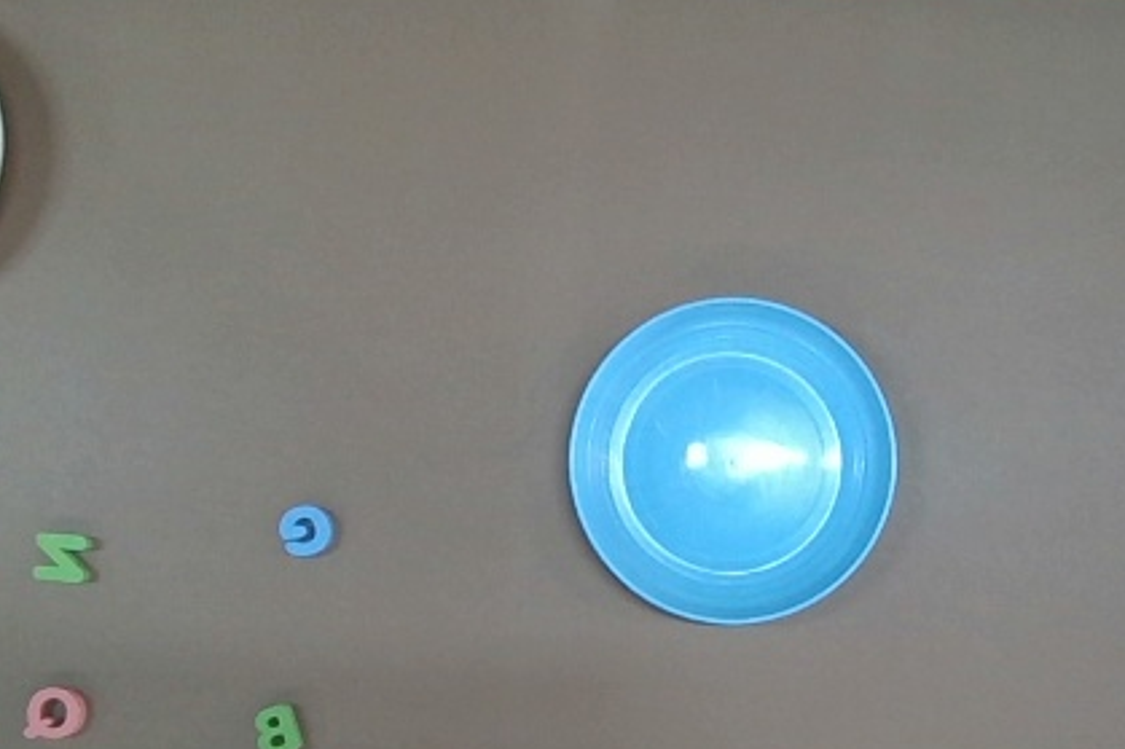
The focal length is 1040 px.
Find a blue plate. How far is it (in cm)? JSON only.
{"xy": [734, 455], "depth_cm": 64.9}
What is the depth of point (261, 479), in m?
0.653
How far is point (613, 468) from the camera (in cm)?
64.3
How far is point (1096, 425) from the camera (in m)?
0.656
